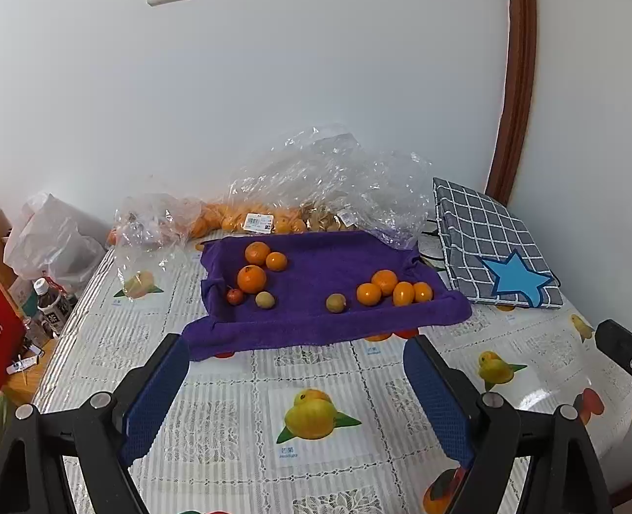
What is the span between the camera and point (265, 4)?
1.390 ft

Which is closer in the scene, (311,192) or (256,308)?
(256,308)

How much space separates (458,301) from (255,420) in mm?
311

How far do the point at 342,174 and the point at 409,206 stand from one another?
0.487 feet

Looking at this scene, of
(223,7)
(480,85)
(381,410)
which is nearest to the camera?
(381,410)

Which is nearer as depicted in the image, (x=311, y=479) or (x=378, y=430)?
(x=311, y=479)

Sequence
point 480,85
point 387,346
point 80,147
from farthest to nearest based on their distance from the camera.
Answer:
point 480,85 → point 80,147 → point 387,346

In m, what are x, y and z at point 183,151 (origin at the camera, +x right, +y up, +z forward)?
(-0.280, 0.225, 0.571)

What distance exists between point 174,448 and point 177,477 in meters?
0.034

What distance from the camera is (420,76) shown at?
0.561 meters

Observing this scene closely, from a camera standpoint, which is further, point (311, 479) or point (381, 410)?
point (381, 410)

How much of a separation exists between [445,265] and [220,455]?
455 millimetres

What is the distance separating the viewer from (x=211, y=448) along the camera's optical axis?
241mm

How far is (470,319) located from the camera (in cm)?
41.0

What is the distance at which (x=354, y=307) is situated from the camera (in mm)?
425

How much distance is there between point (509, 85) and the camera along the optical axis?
0.568 meters

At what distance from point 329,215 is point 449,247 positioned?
24.1 centimetres

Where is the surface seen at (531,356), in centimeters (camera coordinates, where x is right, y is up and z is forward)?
(31.7, -14.4, 34.0)

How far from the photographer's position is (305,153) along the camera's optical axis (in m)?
0.604

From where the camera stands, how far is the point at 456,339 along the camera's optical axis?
38.0 centimetres

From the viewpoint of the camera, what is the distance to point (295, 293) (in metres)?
0.443

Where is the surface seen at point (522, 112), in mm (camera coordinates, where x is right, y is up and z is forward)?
(541, 370, 578)

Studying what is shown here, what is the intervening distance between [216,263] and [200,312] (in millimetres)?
80
